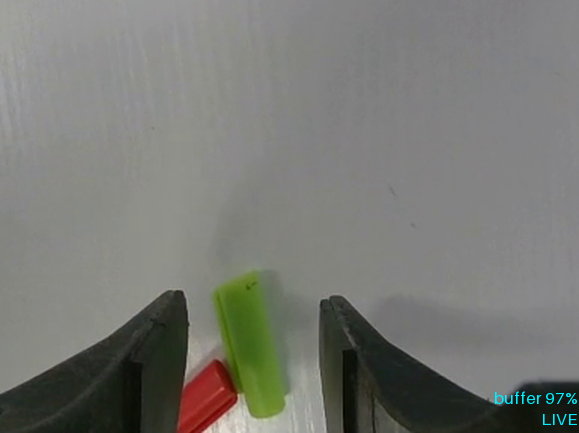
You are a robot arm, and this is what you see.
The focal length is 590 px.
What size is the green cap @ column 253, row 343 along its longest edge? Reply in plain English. The real-world length of the green cap @ column 253, row 343 comes to approximately 41 millimeters.
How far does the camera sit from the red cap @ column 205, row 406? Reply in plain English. Measured from the camera, the red cap @ column 205, row 406 is 171 millimeters away.
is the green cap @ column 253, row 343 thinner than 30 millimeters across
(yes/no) Yes
